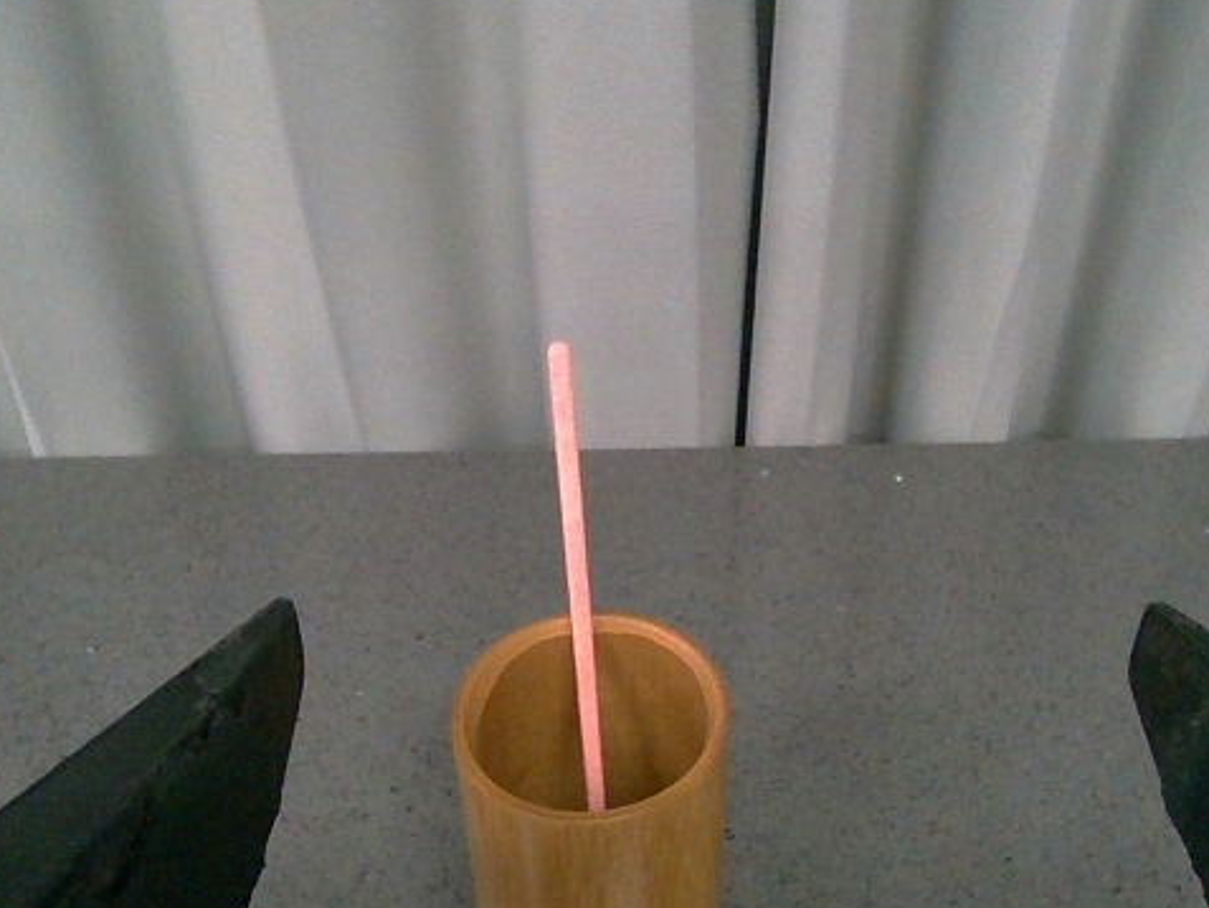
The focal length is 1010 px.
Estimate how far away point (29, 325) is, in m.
0.609
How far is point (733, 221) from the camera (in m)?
0.586
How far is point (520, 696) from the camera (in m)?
0.316
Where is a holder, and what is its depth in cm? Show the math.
Position in the image: (591, 823)
Opposite edges: (465, 806), (723, 806)
Span in pixels = 723 - 465 = 258 px
Real span: about 7.1 cm
Distance from the camera = focal length * real span / span in pixels = 1010 * 7.1 / 258 = 27.8 cm
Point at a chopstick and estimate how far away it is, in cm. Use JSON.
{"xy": [576, 571], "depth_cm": 31.3}
